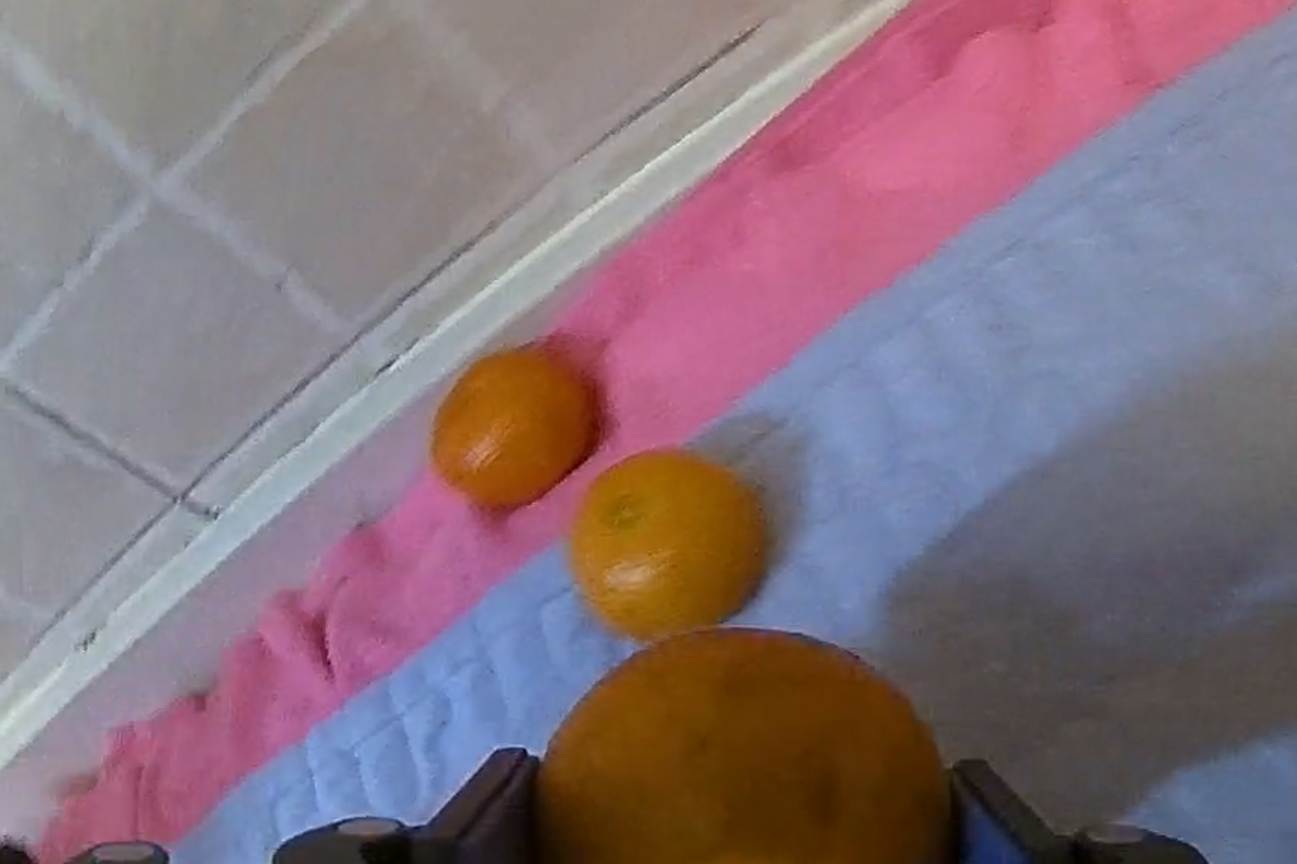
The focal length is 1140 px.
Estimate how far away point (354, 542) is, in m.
0.31
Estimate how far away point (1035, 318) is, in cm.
22.9
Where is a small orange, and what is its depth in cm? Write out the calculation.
Location: (518, 424)
Edge pixels: (452, 486), (571, 368)
Apparent size = sqrt((571 - 452)^2 + (486 - 368)^2) = 168 px
Real size: about 4.3 cm
Depth = focal length * real size / apparent size = 1140 * 4.3 / 168 = 29.2 cm
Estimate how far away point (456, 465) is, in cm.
28.0
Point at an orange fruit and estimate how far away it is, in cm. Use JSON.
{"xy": [745, 799], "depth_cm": 11.5}
